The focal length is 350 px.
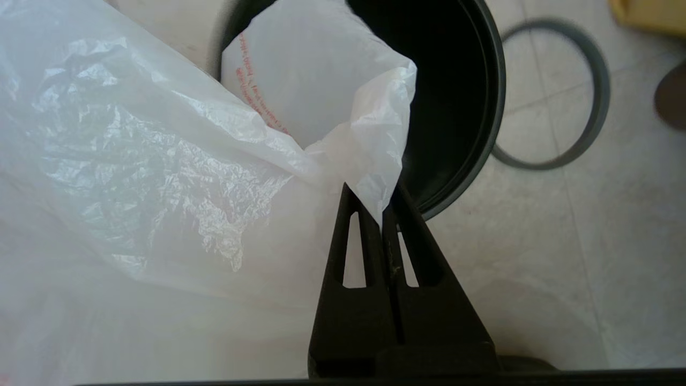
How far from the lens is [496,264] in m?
0.665

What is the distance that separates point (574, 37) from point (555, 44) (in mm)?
35

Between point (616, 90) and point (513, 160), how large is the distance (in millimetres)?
241

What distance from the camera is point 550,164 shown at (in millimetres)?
652

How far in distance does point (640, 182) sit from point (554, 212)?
0.190 m

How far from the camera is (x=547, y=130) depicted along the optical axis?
0.642 metres

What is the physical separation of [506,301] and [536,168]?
0.261m

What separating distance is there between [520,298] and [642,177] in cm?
33.9

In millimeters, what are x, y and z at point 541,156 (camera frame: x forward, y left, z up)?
(648, -374, 81)

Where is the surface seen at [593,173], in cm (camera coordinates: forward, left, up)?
(66.7, -48.5, 5.1)

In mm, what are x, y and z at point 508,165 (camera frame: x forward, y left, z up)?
(640, -308, 64)

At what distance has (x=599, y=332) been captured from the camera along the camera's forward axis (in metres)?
0.709

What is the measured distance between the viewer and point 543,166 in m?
0.651

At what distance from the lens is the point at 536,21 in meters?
0.606

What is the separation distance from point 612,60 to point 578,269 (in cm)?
39.9

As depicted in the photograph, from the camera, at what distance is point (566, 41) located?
2.029ft

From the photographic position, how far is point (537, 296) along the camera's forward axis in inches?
27.03

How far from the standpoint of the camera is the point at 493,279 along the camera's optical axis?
669 mm
